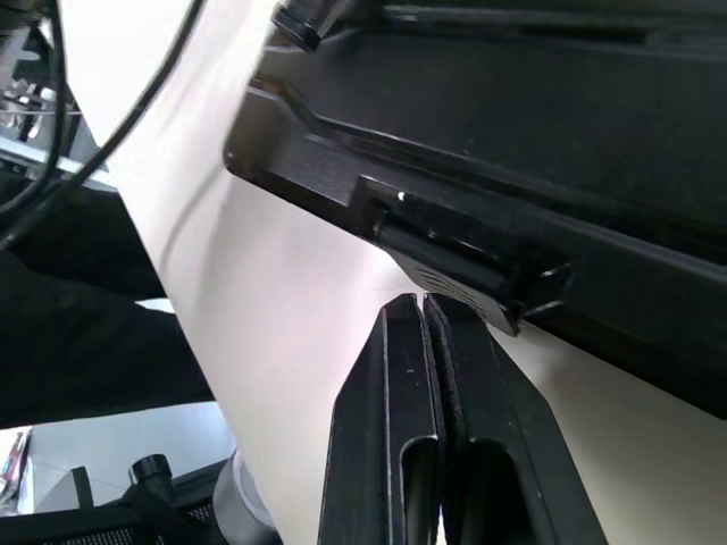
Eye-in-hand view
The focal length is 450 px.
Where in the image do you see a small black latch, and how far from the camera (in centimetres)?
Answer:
444,243, 8.0 centimetres
